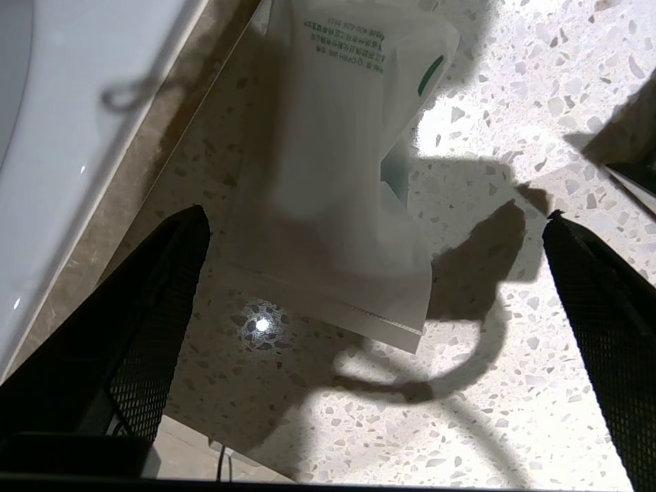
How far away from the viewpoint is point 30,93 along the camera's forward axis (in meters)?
0.357

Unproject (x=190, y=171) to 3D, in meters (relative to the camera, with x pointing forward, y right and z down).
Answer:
(0.144, -0.043, -0.023)

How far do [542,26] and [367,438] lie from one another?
0.158 meters

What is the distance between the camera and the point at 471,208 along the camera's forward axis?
14.4 cm

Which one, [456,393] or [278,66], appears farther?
[456,393]

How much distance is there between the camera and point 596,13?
12.0 cm

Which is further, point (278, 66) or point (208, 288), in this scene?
point (208, 288)

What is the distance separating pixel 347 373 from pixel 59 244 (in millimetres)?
362

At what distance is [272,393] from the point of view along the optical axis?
17.7 cm

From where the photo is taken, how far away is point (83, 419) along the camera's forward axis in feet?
0.224

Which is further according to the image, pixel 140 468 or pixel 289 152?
pixel 289 152

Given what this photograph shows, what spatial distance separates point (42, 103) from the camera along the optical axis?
0.360 metres

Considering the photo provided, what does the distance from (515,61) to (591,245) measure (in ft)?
0.181

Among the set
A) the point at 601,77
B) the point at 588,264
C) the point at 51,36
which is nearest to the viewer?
the point at 588,264

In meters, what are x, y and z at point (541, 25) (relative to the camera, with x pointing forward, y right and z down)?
(0.122, 0.058, -0.060)

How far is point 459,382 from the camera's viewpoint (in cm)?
17.3

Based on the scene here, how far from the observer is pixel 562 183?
140mm

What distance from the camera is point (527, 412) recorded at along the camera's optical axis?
177 mm

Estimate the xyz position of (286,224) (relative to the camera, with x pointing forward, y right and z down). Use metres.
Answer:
(0.148, -0.013, -0.007)

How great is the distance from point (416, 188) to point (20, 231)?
0.404 m

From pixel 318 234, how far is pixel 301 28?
2.38 inches

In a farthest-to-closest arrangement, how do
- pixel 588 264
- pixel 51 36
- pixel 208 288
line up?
pixel 51 36 > pixel 208 288 > pixel 588 264

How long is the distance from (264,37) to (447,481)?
182mm
